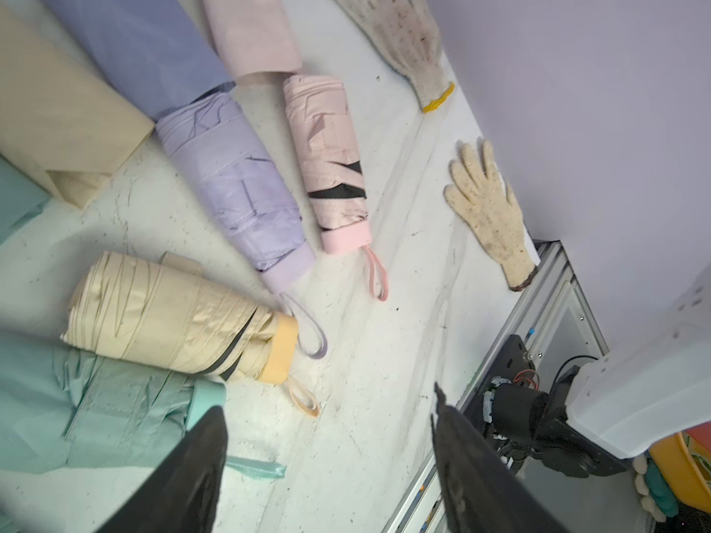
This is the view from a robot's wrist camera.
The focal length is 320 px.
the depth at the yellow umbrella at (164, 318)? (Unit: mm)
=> The range from the camera to the yellow umbrella at (164, 318) is 210mm.
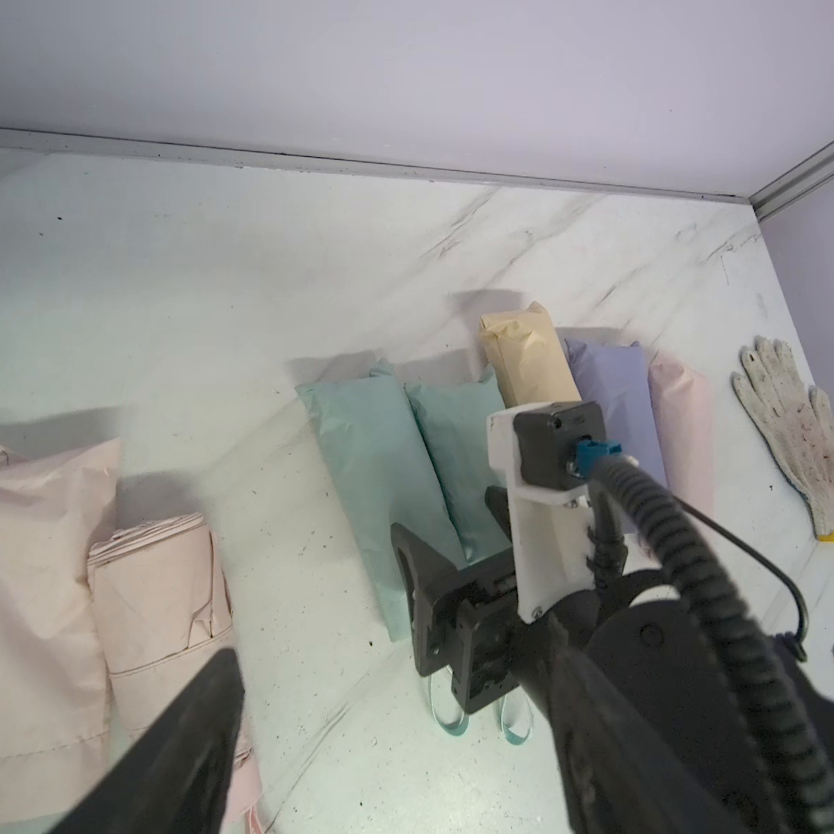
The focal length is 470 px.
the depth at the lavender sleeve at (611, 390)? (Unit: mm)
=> The range from the camera to the lavender sleeve at (611, 390) is 416mm.
